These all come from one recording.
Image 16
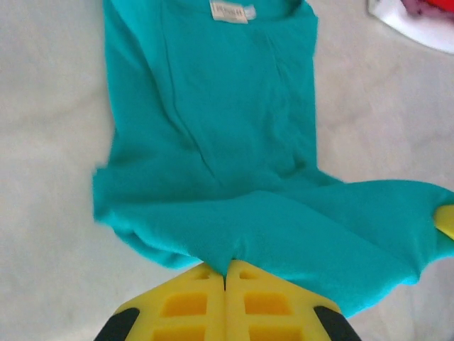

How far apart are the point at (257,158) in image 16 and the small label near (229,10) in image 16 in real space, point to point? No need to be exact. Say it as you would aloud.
Fourteen centimetres
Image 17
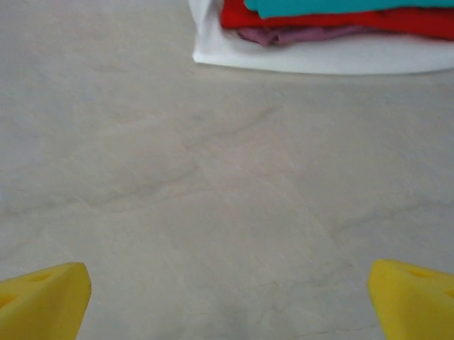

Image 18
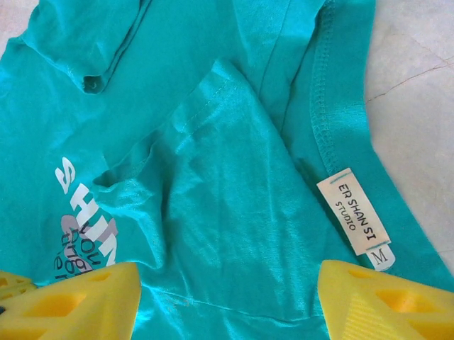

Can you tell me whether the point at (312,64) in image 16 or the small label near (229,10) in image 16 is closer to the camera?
The small label near (229,10) in image 16
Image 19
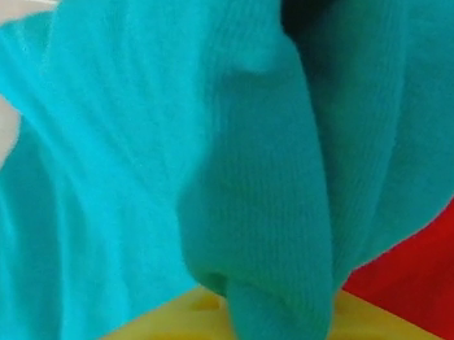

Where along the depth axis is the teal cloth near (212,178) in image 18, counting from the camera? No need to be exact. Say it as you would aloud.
Seventeen centimetres
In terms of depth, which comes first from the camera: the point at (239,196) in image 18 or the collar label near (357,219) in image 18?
The collar label near (357,219) in image 18
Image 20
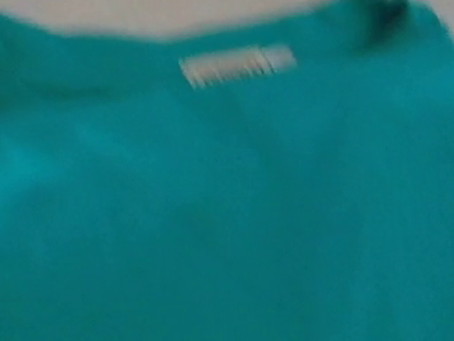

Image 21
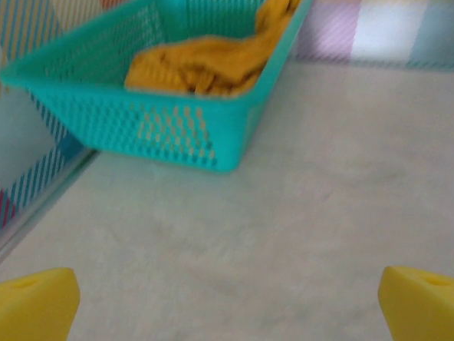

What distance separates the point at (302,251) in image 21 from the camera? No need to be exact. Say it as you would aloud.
Twenty-four centimetres
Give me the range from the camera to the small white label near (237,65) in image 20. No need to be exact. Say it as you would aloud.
Twenty-two centimetres
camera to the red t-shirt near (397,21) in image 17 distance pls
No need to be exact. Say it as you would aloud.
Twenty-six centimetres
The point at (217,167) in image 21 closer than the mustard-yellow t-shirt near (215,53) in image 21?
Yes
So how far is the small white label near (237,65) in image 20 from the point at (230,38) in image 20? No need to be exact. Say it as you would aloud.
One centimetre
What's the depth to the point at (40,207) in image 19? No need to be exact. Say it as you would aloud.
Twenty-three centimetres
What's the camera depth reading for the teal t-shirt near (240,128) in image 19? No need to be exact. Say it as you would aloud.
Six centimetres
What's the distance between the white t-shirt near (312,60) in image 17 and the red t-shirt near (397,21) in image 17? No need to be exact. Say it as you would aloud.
Eight centimetres
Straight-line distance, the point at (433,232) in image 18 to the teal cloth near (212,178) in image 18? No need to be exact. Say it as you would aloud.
Eleven centimetres
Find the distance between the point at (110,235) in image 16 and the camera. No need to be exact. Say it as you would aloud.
Twenty-one centimetres
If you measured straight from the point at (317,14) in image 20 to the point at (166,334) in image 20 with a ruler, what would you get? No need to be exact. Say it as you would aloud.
Fifteen centimetres
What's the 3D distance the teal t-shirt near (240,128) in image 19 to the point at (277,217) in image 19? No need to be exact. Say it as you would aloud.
One centimetre
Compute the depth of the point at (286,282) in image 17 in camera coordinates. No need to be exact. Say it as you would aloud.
Nineteen centimetres
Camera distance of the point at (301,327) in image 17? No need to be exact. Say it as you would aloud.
Eighteen centimetres
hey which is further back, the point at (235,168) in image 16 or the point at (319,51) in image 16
The point at (319,51) in image 16
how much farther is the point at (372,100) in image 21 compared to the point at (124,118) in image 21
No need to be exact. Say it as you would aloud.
Twelve centimetres
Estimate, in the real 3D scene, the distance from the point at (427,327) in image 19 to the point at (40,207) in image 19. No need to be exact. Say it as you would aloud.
Eighteen centimetres
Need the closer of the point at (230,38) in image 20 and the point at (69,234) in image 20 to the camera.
The point at (69,234) in image 20
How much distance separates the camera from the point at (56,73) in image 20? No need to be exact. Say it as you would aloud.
Nineteen centimetres
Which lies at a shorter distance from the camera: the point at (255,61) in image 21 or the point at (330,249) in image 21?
The point at (330,249) in image 21
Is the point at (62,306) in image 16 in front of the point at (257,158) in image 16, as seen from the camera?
Yes
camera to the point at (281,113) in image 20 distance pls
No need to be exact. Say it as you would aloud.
Twenty centimetres
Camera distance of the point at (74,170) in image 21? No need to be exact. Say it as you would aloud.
Thirty-six centimetres
